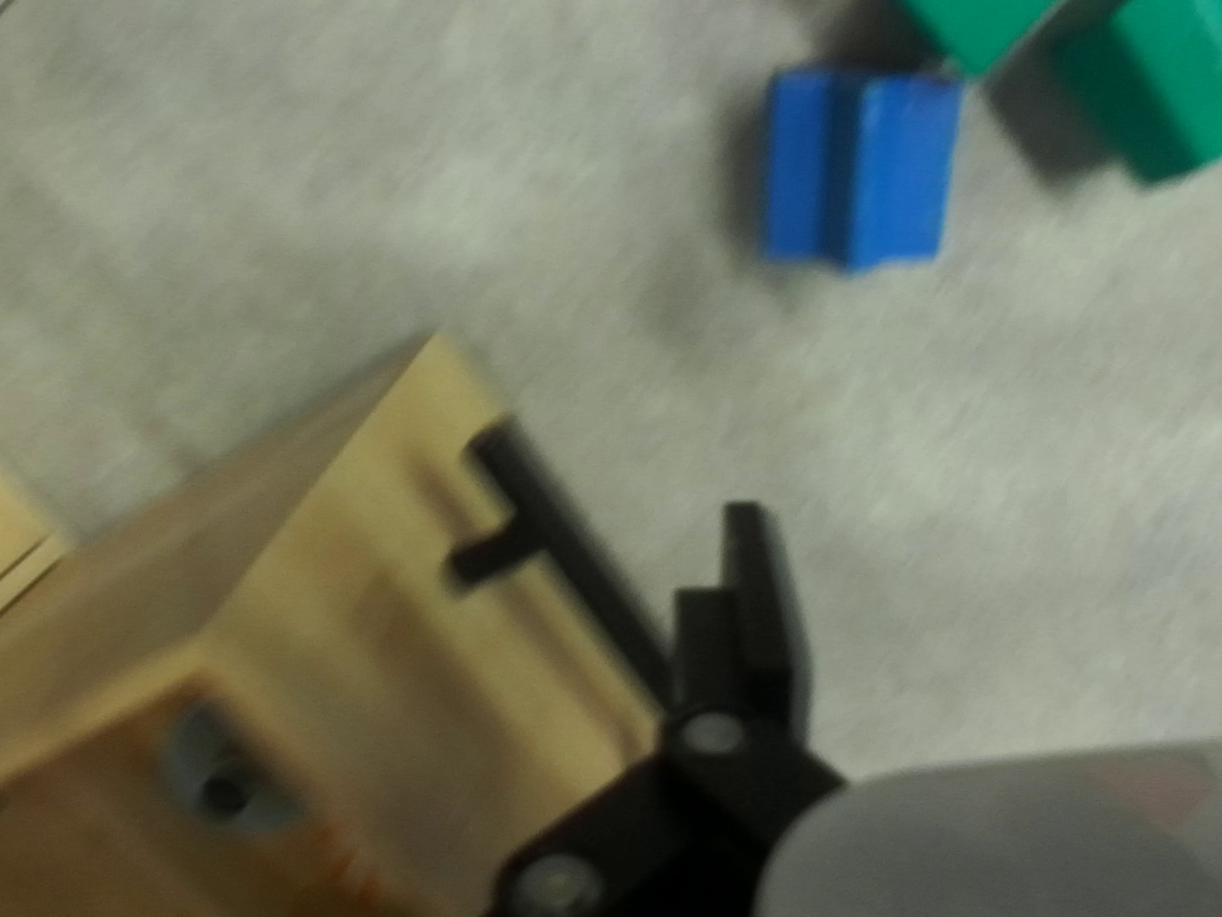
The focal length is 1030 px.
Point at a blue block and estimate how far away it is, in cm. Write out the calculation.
Position in the image: (860, 127)
Endpoints: (855, 271), (867, 73)
Size in the image = sqrt((867 - 855)^2 + (271 - 73)^2) = 198 px
Physical size ≈ 4.3 cm
Depth = focal length * physical size / size in the image = 1030 * 4.3 / 198 = 22.4 cm
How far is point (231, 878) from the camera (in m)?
0.378
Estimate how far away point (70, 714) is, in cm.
17.6
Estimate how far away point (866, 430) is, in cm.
30.5
